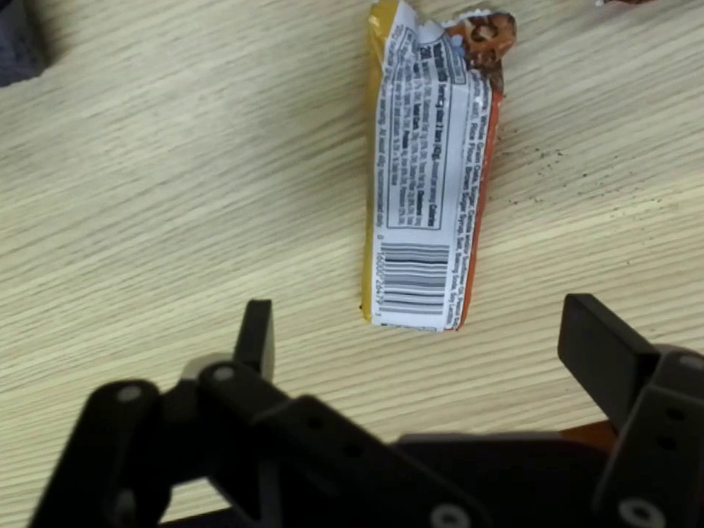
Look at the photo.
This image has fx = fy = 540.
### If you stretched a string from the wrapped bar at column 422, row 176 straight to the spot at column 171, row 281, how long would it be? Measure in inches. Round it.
5 inches.

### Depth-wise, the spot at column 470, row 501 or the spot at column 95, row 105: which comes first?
The spot at column 470, row 501.

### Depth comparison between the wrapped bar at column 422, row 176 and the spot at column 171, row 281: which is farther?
The spot at column 171, row 281.

